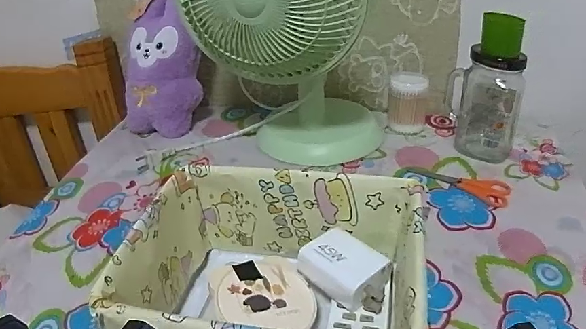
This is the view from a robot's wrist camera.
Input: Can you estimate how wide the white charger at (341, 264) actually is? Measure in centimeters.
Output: 5
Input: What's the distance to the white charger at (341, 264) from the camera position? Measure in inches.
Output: 12
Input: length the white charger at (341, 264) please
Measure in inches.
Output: 3
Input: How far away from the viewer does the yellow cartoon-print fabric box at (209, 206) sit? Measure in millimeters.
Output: 346
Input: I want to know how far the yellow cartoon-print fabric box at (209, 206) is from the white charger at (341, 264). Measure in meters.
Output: 0.13
